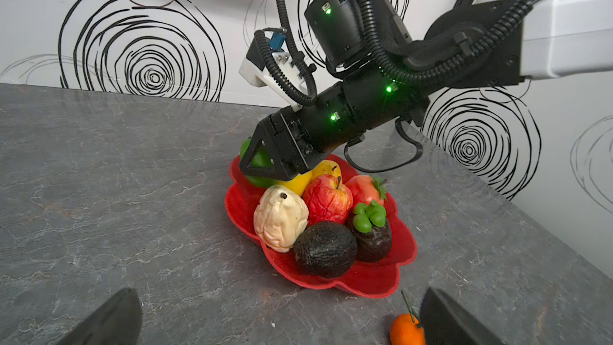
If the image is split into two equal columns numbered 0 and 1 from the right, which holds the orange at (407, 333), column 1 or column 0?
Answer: column 0
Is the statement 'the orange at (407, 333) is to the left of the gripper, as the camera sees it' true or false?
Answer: false
